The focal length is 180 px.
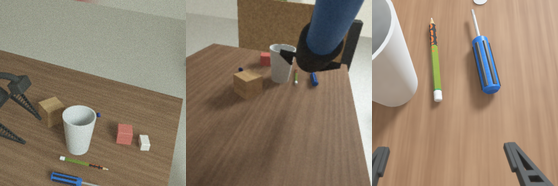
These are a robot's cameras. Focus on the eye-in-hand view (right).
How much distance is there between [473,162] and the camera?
0.194 m

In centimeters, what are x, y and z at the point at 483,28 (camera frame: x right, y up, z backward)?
(2.5, 8.8, -25.4)

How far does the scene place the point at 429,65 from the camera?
236 mm

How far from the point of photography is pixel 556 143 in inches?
7.89

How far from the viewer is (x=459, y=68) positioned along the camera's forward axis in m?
0.233

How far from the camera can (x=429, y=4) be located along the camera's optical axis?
0.272 m

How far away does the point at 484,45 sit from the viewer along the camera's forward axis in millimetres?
220

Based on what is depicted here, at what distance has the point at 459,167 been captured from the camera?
0.631 ft

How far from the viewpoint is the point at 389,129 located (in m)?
0.207

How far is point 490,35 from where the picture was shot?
249 mm
